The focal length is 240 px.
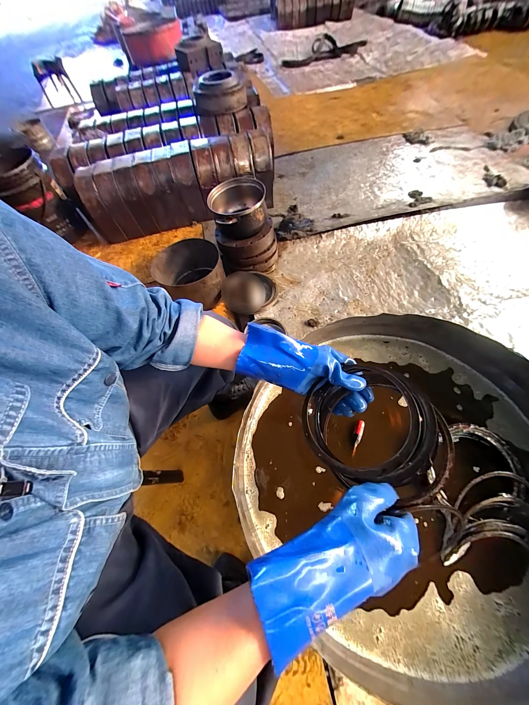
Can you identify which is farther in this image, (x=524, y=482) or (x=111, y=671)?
(x=524, y=482)

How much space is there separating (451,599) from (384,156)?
203.6 centimetres

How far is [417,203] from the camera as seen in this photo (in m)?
1.24

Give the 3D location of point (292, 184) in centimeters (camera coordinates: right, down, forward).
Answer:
(16.6, -100.0, 143.0)

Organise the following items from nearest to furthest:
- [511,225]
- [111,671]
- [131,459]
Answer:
1. [111,671]
2. [131,459]
3. [511,225]

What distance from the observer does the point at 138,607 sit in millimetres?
296

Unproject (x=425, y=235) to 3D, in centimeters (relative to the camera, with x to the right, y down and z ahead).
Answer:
(74.0, -53.6, 110.7)

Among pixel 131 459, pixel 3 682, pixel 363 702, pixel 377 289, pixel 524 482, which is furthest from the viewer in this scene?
pixel 377 289

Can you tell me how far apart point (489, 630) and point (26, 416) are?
2.075 ft

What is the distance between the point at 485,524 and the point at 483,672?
0.18m

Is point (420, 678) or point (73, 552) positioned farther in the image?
point (420, 678)

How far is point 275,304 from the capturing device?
956mm

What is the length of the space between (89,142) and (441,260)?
2.03 metres

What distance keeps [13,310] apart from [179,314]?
181mm

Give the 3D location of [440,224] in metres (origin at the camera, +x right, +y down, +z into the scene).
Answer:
(0.829, -0.604, 1.136)

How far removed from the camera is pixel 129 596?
30.4cm

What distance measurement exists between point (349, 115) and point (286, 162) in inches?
42.41

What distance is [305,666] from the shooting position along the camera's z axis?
51.8 centimetres

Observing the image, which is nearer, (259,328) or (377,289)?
(259,328)

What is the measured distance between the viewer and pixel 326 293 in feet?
3.23

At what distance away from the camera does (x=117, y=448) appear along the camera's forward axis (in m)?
0.28

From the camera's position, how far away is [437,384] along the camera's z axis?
0.52 meters

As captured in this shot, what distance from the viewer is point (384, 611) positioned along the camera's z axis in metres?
0.36
